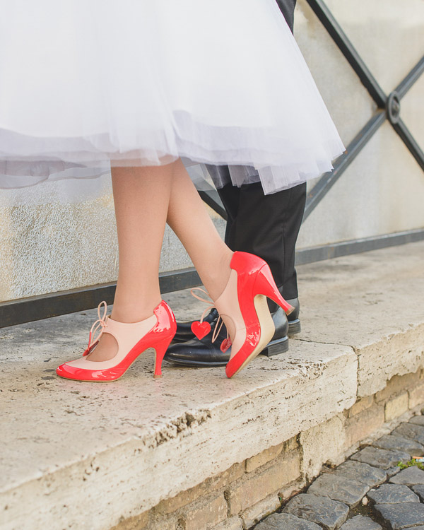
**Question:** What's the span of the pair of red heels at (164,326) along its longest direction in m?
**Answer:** About 0.42 m.

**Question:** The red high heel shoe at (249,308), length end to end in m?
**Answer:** close to 0.22 m

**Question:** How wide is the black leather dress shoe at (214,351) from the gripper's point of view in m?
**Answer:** 0.11 m wide.

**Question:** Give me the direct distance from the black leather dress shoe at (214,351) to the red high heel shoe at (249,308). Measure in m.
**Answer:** approx 0.16 m

